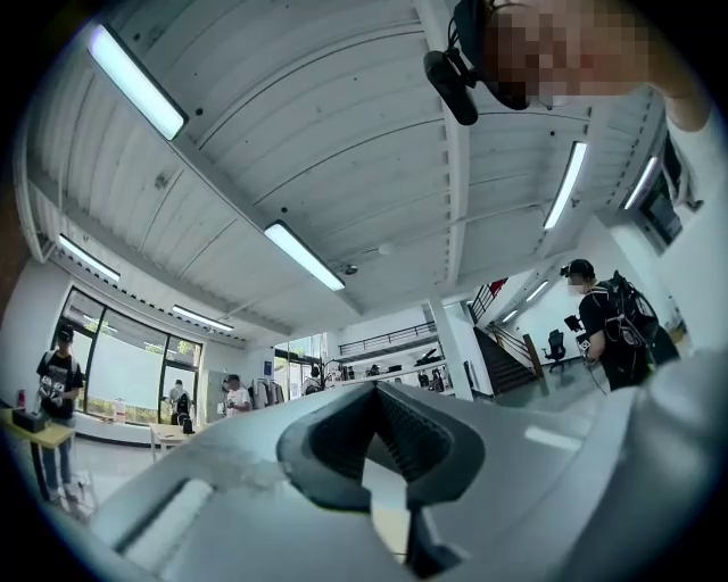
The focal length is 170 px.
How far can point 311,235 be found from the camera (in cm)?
151.1

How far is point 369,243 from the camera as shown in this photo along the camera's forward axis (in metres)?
1.721

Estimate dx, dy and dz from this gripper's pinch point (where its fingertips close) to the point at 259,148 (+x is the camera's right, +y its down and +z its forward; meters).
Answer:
(-0.691, -1.004, 0.692)

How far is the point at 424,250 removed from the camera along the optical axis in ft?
6.333

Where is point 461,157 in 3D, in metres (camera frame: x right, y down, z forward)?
(0.648, -0.933, 0.887)

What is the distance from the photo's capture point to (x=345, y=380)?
2391 millimetres

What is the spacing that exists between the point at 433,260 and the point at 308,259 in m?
1.565

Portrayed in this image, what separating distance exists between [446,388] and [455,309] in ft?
13.343

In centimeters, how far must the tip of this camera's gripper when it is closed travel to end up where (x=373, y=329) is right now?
519.1

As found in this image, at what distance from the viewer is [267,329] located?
107.61 inches

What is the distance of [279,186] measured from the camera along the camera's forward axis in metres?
1.067

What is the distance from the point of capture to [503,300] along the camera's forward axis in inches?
146.05

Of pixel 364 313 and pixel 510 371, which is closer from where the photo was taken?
pixel 364 313

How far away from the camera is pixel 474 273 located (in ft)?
8.118

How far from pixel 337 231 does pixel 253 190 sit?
0.784m

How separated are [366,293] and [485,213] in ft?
6.003

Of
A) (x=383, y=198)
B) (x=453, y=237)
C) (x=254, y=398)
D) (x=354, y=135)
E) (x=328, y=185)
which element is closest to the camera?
(x=354, y=135)

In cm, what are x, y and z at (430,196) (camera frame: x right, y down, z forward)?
(56.6, -86.2, 132.2)

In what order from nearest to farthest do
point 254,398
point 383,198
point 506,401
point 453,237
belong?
point 383,198 → point 453,237 → point 506,401 → point 254,398

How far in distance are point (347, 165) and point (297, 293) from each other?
172.2 cm

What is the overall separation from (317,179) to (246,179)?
1.729 ft

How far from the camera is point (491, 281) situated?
7.698 feet

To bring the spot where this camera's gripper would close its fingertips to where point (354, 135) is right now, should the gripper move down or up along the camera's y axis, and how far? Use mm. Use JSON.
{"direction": "up", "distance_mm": 1077}

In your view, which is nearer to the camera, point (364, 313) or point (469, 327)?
point (364, 313)

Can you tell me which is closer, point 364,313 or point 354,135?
point 354,135

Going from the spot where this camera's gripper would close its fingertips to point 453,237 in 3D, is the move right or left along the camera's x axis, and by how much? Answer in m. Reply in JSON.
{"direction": "right", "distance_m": 0.933}

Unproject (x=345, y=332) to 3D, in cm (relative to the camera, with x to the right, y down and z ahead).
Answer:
(-64.7, 120.9, 536.3)
